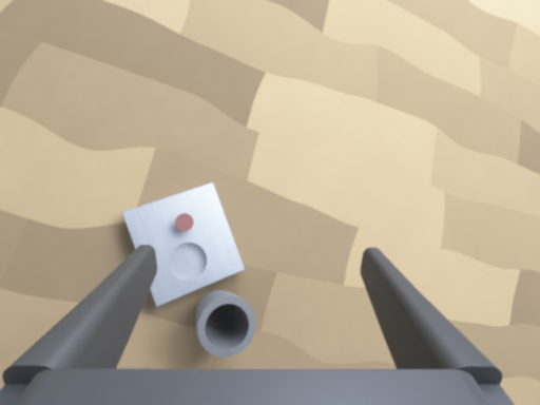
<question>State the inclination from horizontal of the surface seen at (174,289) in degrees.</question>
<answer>0°.</answer>
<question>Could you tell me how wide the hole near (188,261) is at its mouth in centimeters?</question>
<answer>2.7 cm.</answer>
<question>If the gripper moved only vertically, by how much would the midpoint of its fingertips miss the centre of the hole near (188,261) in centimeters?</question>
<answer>2.4 cm.</answer>
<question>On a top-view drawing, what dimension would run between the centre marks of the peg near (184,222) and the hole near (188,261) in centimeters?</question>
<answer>2.8 cm.</answer>
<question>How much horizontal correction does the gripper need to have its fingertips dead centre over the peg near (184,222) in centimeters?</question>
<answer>3.5 cm.</answer>
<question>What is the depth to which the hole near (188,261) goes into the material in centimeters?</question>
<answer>0.6 cm.</answer>
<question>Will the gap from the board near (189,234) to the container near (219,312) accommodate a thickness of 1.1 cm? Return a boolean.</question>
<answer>False</answer>
